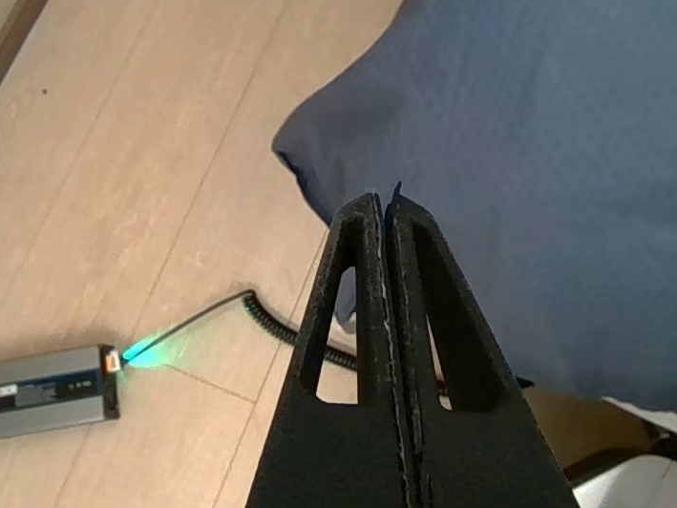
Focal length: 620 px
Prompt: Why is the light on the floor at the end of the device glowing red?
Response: It isn't red; the glow is green-cyan.

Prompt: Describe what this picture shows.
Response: A black two-fingered gripper is held above a light wood floor, with a large piece of blue-grey fabric on the right and a small boxy device with a cable on the left.

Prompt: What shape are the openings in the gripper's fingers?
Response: Long and tapered, roughly triangular

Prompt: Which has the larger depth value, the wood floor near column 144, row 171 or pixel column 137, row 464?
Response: the wood floor near column 144, row 171

